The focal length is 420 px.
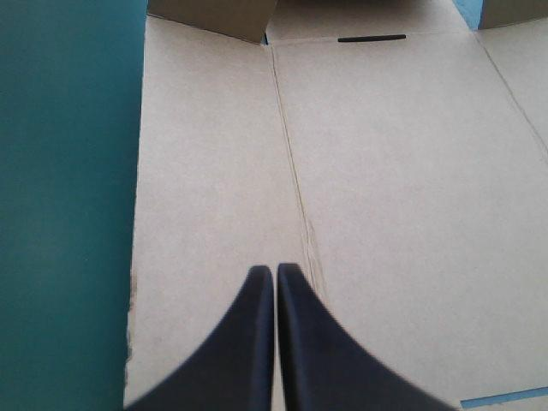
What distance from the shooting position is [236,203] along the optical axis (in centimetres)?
27.8

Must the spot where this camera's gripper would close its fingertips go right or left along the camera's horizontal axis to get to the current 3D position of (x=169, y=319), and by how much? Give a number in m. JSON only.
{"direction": "left", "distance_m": 0.057}

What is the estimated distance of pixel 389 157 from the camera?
30.3 cm

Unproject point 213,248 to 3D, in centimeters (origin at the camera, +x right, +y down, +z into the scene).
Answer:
(-3.5, 4.0, 25.9)

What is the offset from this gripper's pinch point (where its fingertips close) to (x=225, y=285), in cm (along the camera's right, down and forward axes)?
(-2.8, 2.7, 12.6)

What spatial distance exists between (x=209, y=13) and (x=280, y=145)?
135 mm

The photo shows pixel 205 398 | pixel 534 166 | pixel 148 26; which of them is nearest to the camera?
pixel 205 398

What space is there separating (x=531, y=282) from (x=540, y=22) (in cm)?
27.6

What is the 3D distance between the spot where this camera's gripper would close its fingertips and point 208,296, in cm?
13.1

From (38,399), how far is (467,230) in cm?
25.8

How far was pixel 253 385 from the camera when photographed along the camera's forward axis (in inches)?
2.54

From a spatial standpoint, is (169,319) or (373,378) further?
(169,319)

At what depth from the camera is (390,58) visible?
0.365m

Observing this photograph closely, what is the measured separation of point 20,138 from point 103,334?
163 mm

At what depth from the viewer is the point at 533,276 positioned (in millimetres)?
253

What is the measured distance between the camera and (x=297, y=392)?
0.062 metres

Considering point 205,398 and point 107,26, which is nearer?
point 205,398

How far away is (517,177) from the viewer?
295 millimetres

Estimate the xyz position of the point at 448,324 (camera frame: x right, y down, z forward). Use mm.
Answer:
(98, 78, 236)

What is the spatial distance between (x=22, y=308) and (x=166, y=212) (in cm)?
9.3

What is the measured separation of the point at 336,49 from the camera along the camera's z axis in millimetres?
371

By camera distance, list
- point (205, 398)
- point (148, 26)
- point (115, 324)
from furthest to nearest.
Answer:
1. point (148, 26)
2. point (115, 324)
3. point (205, 398)

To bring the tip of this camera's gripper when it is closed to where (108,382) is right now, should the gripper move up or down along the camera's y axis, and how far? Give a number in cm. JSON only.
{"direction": "down", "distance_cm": 6.9}

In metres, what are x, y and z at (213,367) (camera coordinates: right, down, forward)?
(-0.009, 0.030, 0.070)

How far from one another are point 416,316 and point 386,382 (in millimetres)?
191

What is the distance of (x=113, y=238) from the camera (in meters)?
0.262

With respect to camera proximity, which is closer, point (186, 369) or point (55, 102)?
point (186, 369)
